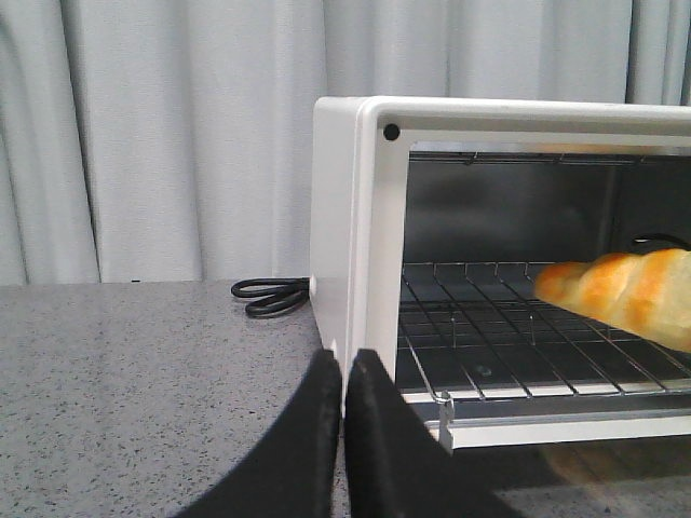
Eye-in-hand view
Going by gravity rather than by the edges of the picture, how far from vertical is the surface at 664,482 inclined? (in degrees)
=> 90
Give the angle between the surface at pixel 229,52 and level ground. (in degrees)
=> 88
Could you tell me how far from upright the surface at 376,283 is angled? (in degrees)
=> 1
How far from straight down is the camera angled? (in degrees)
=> 73
